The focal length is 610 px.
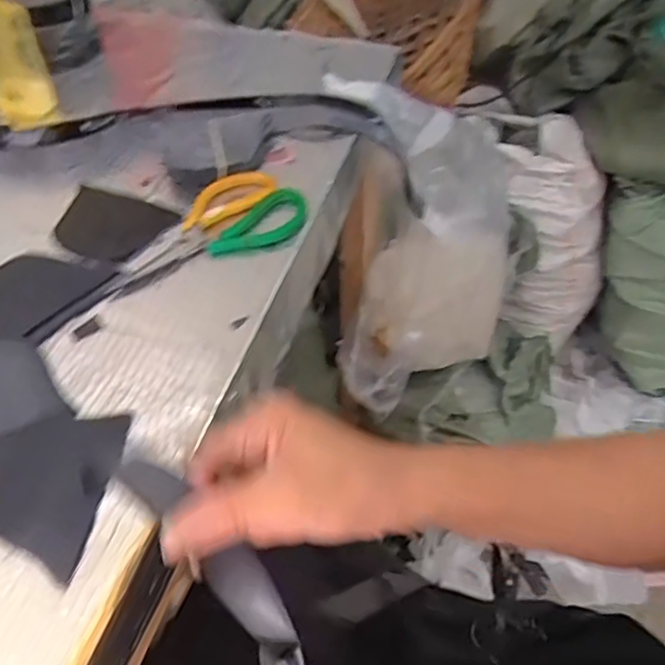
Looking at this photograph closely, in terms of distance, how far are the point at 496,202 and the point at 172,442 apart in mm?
715

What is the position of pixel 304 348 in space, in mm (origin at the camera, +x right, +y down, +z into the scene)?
(-40, 24, 885)

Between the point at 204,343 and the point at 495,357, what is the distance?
0.722m

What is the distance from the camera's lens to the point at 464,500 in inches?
12.74

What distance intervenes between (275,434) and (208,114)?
0.460 meters

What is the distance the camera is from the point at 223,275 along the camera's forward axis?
52.8 cm

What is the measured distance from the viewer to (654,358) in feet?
4.246

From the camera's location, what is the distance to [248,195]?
586 millimetres

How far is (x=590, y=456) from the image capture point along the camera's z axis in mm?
358

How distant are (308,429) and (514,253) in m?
0.867

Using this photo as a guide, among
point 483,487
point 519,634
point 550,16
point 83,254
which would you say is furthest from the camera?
point 550,16

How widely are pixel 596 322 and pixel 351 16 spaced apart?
3.071 feet

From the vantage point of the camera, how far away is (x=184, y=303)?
0.504m

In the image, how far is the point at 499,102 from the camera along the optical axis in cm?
128.6

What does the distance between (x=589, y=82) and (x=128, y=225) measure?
0.992m

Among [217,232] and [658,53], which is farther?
[658,53]

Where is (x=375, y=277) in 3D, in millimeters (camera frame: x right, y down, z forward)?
(63, -80, 897)

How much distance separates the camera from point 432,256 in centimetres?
89.2

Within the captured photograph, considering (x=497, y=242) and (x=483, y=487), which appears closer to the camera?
(x=483, y=487)

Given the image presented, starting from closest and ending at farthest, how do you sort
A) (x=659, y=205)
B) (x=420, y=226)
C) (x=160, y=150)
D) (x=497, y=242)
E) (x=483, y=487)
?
(x=483, y=487), (x=160, y=150), (x=420, y=226), (x=497, y=242), (x=659, y=205)

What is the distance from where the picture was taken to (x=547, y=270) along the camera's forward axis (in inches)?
47.09

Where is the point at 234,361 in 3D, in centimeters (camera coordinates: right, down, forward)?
(-7.4, 2.2, 46.1)

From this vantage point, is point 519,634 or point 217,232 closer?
point 519,634
